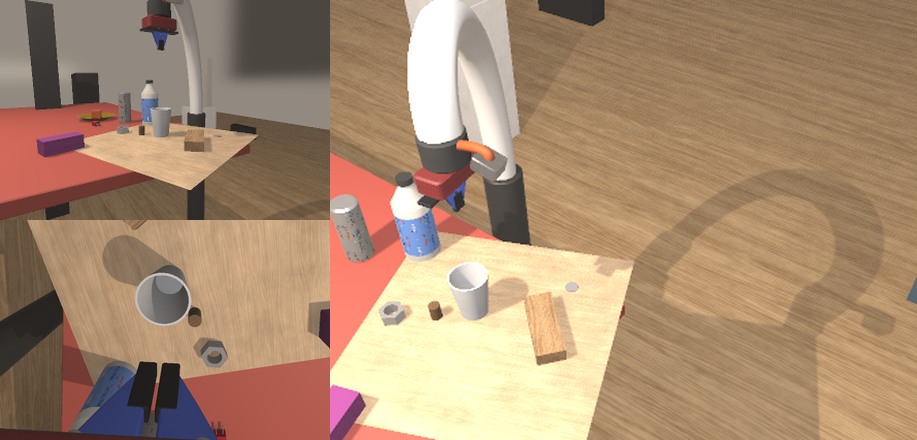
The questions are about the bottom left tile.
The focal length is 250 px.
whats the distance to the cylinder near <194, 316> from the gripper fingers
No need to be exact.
About 0.25 m from the cylinder near <194, 316>.
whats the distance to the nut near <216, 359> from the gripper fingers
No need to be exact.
About 0.31 m from the nut near <216, 359>.
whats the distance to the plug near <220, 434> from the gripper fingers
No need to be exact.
About 0.42 m from the plug near <220, 434>.
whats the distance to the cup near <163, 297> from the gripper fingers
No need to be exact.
About 0.26 m from the cup near <163, 297>.
